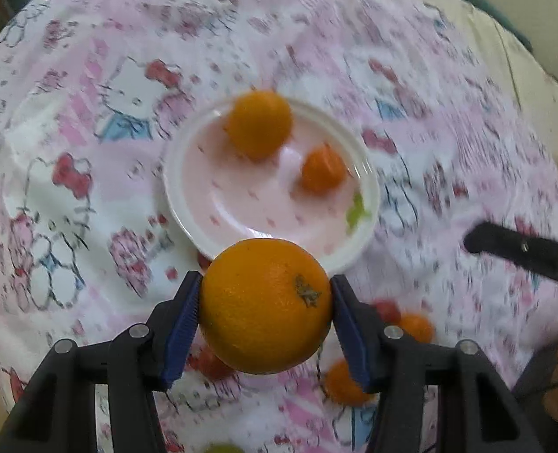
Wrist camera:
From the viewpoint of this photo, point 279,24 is 329 millimeters away.
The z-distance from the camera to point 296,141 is 278 millimeters.
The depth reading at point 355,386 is 176 millimeters.
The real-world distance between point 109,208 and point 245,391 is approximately 180 millimeters.
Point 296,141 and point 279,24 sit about 222 millimeters from each other.
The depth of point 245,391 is 180 millimeters.
